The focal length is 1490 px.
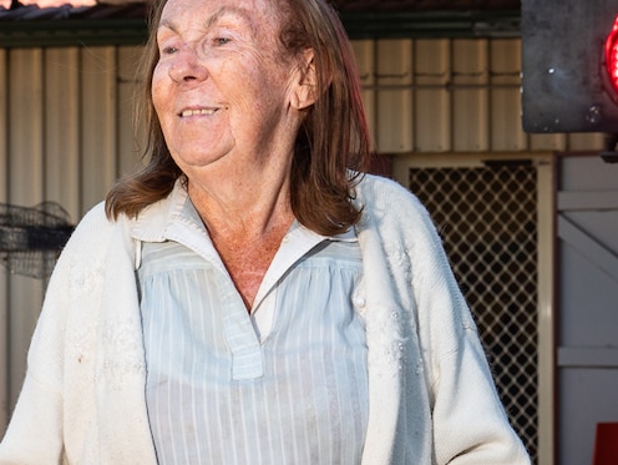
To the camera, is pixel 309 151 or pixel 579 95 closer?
pixel 309 151

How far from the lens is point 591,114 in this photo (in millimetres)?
3522

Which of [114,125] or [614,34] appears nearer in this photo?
[614,34]

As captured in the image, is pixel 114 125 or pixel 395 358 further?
pixel 114 125

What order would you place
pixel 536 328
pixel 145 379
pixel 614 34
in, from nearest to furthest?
pixel 145 379
pixel 614 34
pixel 536 328

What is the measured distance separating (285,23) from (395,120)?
739cm

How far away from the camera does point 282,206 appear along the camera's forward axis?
2.19 m

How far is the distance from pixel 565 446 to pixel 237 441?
25.0ft

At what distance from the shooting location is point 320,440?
201 centimetres

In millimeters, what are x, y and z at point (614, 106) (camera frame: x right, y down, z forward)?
(722, -297, 3524)

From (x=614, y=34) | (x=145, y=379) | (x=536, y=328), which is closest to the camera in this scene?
(x=145, y=379)

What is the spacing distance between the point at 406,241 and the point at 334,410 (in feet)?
0.98

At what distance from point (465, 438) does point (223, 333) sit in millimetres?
375

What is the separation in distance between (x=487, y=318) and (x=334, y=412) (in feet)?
25.3

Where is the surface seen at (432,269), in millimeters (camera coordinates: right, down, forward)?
(180, 54, 2170)

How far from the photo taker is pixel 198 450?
6.57 feet

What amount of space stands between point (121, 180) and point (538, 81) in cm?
155

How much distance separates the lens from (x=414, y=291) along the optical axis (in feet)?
7.07

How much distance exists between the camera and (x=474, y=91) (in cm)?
949

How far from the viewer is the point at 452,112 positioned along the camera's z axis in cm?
949

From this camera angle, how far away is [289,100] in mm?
2183

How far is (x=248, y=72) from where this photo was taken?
2.11 meters

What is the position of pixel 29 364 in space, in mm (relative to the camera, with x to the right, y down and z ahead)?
(-403, 191, 2158)
